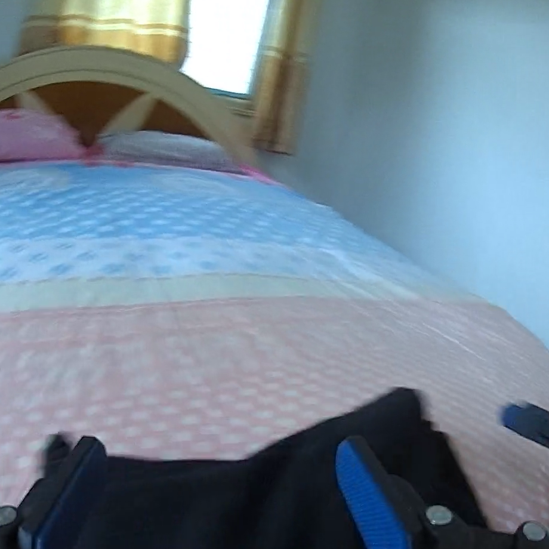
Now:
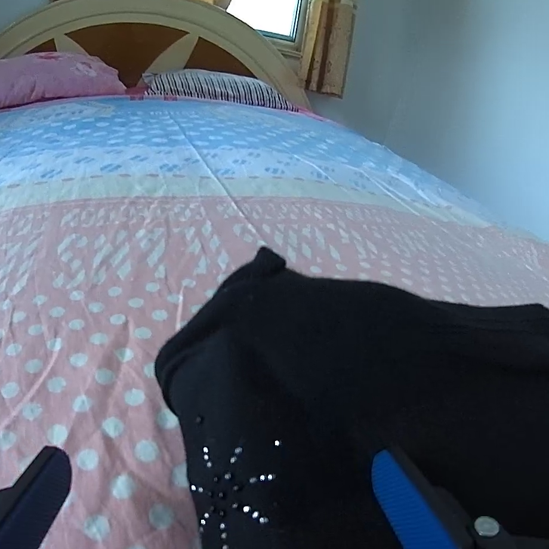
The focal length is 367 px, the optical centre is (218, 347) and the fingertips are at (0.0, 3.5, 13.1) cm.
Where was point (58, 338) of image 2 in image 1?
[25, 456]
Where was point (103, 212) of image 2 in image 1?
[53, 325]
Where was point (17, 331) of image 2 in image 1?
out of view
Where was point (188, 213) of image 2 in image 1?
[124, 327]
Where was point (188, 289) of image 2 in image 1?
[124, 411]
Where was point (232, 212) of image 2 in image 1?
[163, 323]
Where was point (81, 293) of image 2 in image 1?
[39, 414]
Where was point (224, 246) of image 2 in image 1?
[153, 365]
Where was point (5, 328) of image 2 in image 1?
out of view
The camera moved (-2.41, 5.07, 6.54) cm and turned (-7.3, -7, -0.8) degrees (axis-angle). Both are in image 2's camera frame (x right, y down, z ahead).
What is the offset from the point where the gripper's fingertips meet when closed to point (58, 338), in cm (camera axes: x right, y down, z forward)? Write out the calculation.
In image 1: (25, 456)
Lens distortion: too large to triangulate
Estimated depth: about 18.5 cm
Right of the camera: about -8.6 cm
Down from the camera: about -0.5 cm
From the fingertips = (right, down, depth) - fingertips = (-8.6, -0.5, 18.5) - (0.0, 3.5, 13.1) = (-8.6, -4.0, 5.4) cm
Is that point where the fingertips would close? no
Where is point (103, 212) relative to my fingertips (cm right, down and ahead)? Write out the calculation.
In image 1: (53, 325)
Lens distortion: too large to triangulate
Estimated depth: about 30.1 cm
Right of the camera: about -10.3 cm
Down from the camera: about -12.0 cm
From the fingertips = (right, down, depth) - fingertips = (-10.3, -12.0, 30.1) - (0.0, 3.5, 13.1) = (-10.3, -15.5, 17.0) cm
Is that point where the fingertips would close? no
